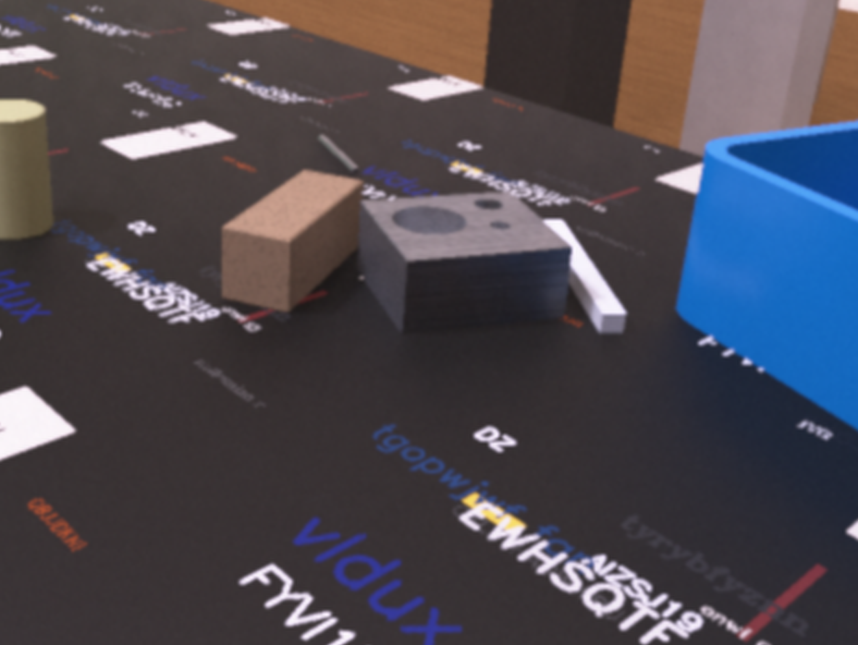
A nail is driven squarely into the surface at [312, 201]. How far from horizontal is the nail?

about 89 degrees

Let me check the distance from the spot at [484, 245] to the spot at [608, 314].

about 54mm

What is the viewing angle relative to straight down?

about 63 degrees

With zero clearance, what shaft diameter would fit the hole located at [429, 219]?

about 29mm

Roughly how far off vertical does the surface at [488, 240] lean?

about 88 degrees

